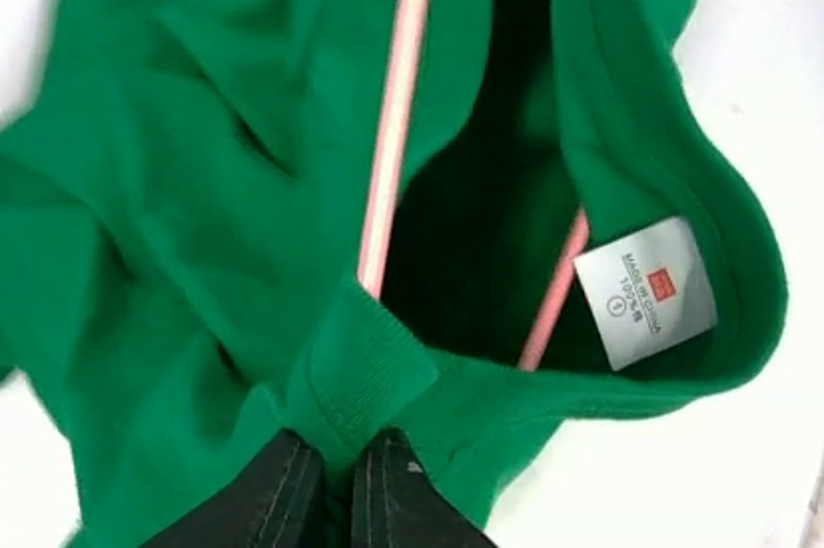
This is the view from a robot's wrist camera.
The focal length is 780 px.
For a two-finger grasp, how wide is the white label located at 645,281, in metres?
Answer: 0.03 m, roughly.
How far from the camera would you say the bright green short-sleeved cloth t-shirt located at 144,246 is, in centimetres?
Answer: Roughly 33 cm from the viewpoint.
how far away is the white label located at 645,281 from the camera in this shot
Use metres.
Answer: Close to 0.19 m.
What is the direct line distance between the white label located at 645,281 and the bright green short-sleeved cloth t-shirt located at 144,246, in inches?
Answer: Looks like 8 in.
